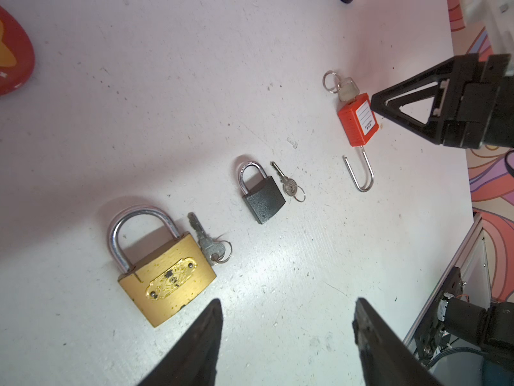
If someone looked at this image through the back of the sheet, on which side of the small black padlock at pixel [264, 200] would they see the brass padlock at pixel [164, 277], left or right? right
As a diptych made by cutting this image in two, which panel omits the brass padlock at pixel [164, 277], right or left? right
If pixels are streamed from the bottom row upward, does the small black padlock at pixel [264, 200] arrive after the brass padlock at pixel [164, 277]? yes
